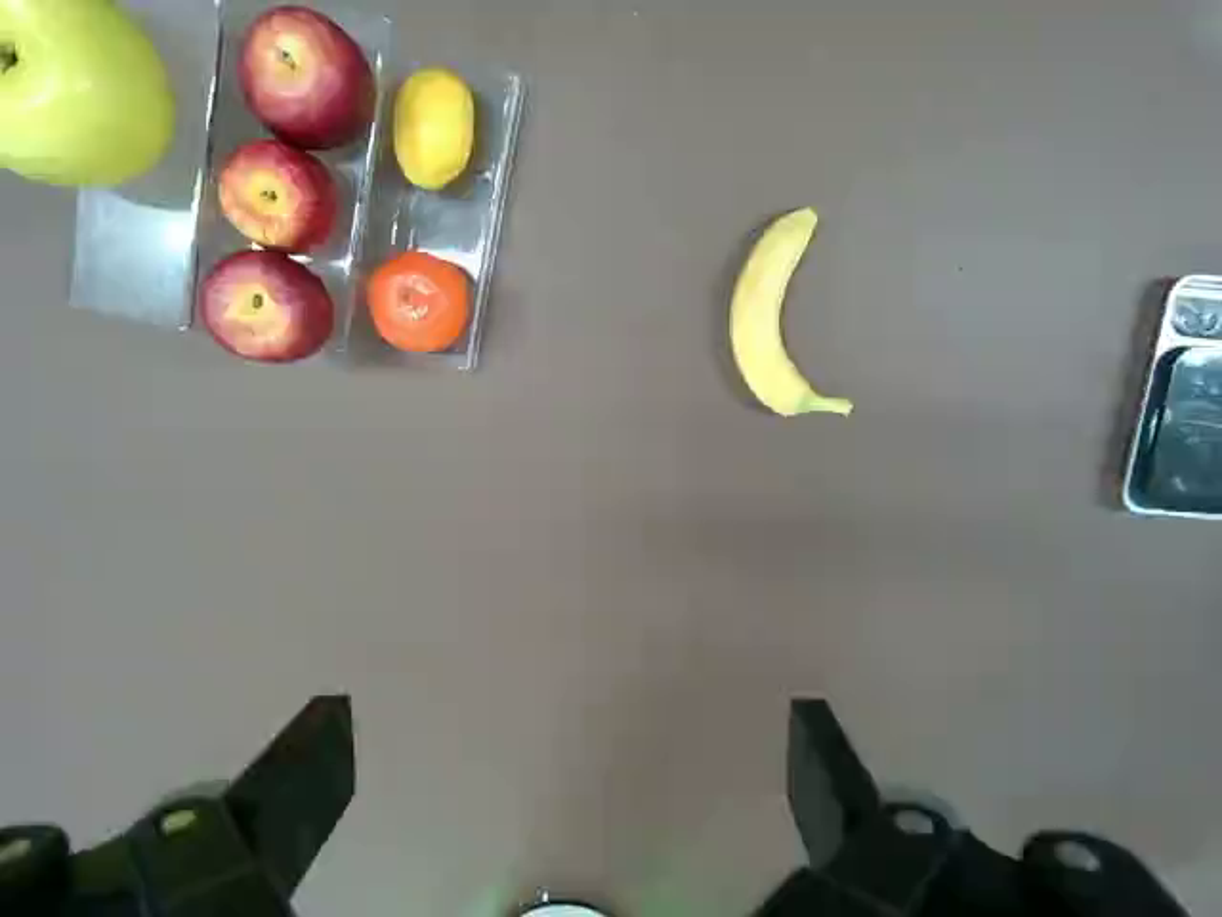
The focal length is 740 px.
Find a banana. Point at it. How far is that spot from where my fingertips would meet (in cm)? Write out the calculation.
Where the fingertips would meet: at (575, 709), depth ≈ 15.6 cm
Banana: at (776, 316), depth ≈ 60.8 cm
Forward = object depth - fingertip depth = 60.8 - 15.6 = 45.2 cm
Right of the fingertips ≈ 14.1 cm
Down from the fingertips ≈ -17.6 cm
Total distance = √(forward² + right² + down²) = √(45.2² + 14.1² + (-17.6)²) = 50.5 cm
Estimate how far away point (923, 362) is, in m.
0.64
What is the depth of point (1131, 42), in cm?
58.9
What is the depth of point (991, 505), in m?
0.66
